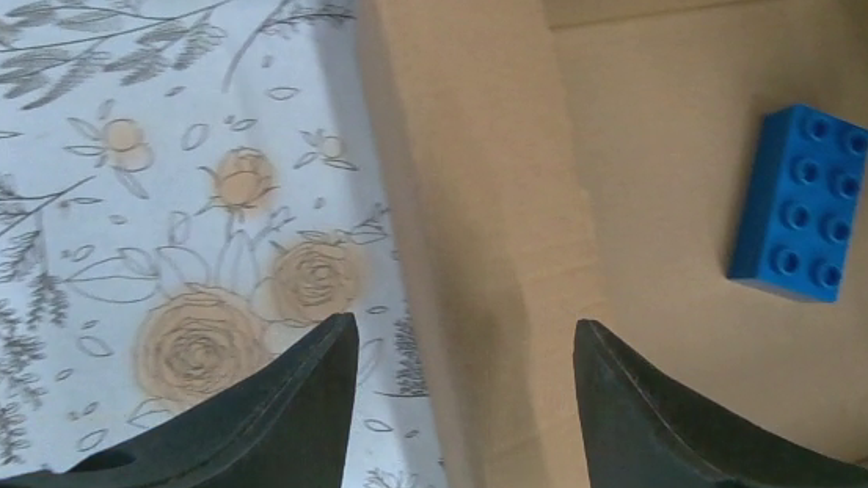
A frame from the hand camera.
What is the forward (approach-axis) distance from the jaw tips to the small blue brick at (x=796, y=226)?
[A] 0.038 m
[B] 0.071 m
[B]
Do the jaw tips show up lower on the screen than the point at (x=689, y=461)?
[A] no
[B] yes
[A]
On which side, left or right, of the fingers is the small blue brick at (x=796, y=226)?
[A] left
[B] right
[B]
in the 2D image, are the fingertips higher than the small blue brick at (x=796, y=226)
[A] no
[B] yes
[A]
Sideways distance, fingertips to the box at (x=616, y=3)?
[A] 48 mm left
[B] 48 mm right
[B]
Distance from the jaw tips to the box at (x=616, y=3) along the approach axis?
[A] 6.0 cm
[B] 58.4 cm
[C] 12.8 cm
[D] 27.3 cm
[C]
